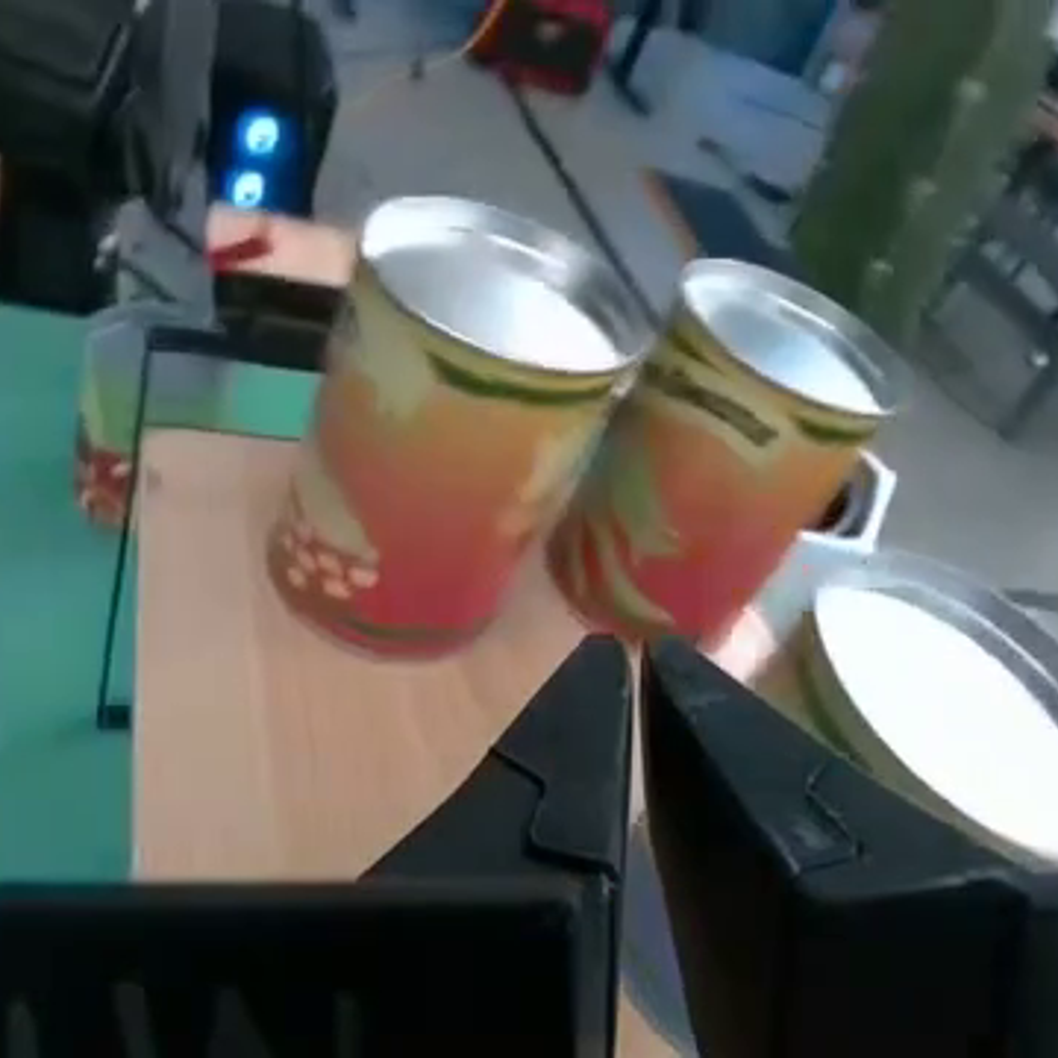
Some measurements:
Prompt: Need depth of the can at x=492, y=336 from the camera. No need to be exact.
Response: about 20 cm

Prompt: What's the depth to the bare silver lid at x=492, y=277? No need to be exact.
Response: about 21 cm

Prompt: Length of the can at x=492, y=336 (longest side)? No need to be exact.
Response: about 11 cm

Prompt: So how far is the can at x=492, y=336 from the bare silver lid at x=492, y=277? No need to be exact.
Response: about 2 cm

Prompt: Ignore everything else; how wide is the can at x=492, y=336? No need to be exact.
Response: about 6 cm

